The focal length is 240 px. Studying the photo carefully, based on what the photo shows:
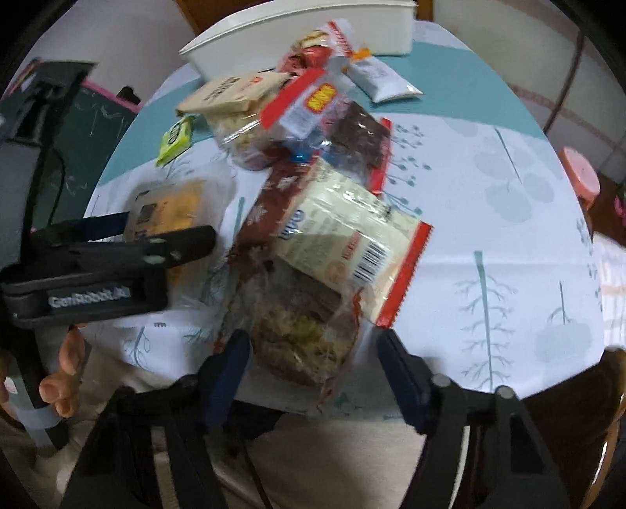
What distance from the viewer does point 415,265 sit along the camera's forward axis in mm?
124

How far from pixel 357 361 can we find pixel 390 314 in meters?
0.031

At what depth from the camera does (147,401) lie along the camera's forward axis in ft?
0.194

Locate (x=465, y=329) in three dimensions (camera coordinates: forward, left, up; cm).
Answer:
(11.2, -8.6, -3.4)

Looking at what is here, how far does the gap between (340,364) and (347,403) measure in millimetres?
35

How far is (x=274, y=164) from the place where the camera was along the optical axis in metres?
0.166

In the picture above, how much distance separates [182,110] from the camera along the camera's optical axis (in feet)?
0.582

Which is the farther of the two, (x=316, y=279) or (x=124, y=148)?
(x=124, y=148)

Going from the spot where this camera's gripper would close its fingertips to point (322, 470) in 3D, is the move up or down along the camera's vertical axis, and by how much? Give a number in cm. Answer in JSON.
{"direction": "down", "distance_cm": 8.7}

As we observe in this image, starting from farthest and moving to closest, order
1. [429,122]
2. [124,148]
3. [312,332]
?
1. [124,148]
2. [429,122]
3. [312,332]

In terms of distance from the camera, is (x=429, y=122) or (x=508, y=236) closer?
(x=508, y=236)

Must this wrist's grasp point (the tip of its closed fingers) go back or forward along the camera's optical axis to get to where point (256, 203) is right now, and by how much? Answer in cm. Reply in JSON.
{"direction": "forward", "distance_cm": 2.1}

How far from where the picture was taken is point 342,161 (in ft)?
0.428

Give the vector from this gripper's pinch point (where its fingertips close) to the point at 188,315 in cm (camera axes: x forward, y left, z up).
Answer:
(2.3, 9.1, 0.4)

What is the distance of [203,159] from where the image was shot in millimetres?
200

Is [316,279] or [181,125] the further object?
[181,125]

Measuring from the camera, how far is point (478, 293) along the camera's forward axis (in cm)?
11.6

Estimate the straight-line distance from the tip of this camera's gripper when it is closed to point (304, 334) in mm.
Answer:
31

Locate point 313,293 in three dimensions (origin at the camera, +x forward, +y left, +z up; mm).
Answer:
(112, 0, -11)

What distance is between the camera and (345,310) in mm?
107

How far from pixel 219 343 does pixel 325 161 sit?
0.123 m

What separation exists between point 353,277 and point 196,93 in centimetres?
25.1

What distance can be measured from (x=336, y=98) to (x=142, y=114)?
470 millimetres

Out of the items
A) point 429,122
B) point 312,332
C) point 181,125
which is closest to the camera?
point 312,332

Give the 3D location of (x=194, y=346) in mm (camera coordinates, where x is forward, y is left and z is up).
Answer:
(144, 82, -53)

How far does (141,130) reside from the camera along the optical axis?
28.5cm

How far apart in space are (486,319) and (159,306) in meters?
0.165
